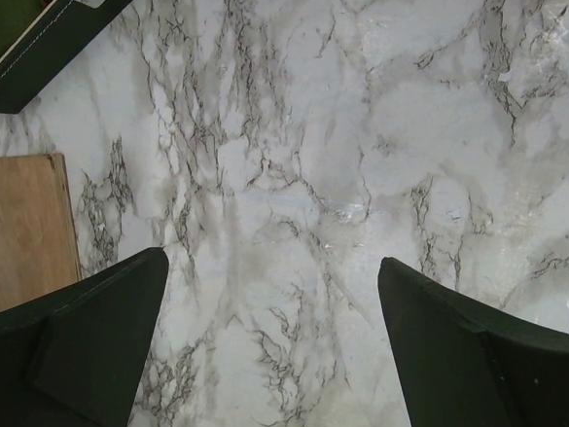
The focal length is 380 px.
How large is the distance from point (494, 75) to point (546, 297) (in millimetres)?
153

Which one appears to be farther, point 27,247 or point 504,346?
point 27,247

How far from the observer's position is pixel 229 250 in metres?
0.330

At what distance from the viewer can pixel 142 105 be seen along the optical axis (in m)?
0.333

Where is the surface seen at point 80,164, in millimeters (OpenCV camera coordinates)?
(-199, -47, 366)

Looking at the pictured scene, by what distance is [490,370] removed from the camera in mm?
66

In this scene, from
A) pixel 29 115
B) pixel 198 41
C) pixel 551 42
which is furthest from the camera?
pixel 29 115

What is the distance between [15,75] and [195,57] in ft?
0.538

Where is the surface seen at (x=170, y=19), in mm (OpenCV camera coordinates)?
(-93, -159, 311)

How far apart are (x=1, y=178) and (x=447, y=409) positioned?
45.4 centimetres

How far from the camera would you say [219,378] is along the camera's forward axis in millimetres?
357

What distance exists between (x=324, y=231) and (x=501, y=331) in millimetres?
227

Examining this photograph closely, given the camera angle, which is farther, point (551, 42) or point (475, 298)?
point (475, 298)

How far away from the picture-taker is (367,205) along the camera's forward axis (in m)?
0.286

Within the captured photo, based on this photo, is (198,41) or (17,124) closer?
(198,41)

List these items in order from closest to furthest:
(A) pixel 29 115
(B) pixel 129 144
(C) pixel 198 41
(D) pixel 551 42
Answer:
(D) pixel 551 42
(C) pixel 198 41
(B) pixel 129 144
(A) pixel 29 115

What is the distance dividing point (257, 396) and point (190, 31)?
322 millimetres

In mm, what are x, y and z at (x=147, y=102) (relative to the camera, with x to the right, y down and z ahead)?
(-120, -97, 331)

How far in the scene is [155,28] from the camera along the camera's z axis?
31.7 centimetres

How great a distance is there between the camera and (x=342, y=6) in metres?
0.269

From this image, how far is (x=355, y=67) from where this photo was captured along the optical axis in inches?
10.74

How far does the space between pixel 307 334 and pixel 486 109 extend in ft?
0.708

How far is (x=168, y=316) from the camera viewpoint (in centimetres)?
36.3
